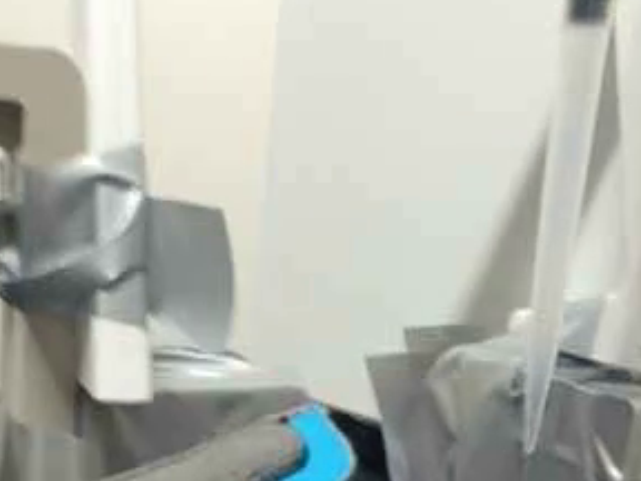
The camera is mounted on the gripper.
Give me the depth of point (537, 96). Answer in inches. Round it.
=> It's 24 in away.
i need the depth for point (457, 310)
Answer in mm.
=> It's about 658 mm away.
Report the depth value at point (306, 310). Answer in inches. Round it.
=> Depth: 31 in.
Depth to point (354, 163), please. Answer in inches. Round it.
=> Its depth is about 28 in.
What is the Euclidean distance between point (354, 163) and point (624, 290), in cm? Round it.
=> I'd say 26 cm.
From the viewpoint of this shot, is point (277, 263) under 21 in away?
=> nope
